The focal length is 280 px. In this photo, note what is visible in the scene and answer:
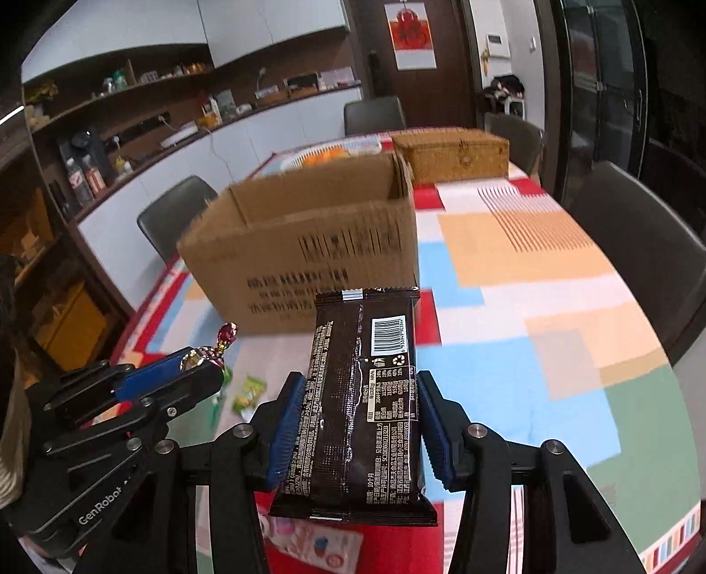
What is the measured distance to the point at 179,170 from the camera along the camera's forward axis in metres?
1.13

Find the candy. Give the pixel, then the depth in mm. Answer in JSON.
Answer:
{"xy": [223, 337], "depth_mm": 150}

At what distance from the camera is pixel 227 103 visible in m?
1.84

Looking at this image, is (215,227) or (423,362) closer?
(423,362)

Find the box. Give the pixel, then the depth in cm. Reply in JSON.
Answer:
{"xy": [306, 254], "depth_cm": 23.2}

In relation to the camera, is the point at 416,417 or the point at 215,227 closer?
the point at 416,417

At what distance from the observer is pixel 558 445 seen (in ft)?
0.19

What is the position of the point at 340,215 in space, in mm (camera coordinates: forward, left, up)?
(203, 9, 53)

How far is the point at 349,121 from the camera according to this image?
1.52 m

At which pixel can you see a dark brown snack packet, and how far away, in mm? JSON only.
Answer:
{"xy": [364, 398], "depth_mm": 106}

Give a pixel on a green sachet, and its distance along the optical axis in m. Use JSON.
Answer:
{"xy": [250, 392], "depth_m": 0.258}

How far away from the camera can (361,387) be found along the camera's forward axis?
110 mm

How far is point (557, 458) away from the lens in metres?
0.05

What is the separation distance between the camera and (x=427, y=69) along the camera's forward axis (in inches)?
68.59

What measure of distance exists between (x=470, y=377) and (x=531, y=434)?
0.08 m

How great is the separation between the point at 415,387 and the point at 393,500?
47 mm

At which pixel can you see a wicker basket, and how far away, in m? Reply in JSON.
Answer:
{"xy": [448, 154], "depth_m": 0.512}

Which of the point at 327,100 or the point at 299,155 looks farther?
the point at 327,100

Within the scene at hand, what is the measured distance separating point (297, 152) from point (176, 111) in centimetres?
135.9

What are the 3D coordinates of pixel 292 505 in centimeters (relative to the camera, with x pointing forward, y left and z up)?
(7.6, 2.3, -7.9)

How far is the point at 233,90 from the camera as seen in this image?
69.30 inches

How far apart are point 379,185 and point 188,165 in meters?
1.37
